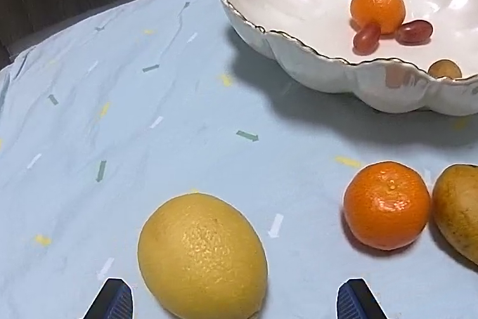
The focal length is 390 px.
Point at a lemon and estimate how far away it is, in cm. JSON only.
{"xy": [203, 259], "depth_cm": 14.8}
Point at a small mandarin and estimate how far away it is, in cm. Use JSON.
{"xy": [377, 9], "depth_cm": 27.6}
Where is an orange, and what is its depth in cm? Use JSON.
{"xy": [387, 205], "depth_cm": 17.2}
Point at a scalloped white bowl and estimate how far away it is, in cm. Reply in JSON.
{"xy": [468, 91], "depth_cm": 18.2}
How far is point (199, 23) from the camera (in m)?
0.35
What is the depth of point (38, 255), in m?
0.21
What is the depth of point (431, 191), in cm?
20.7
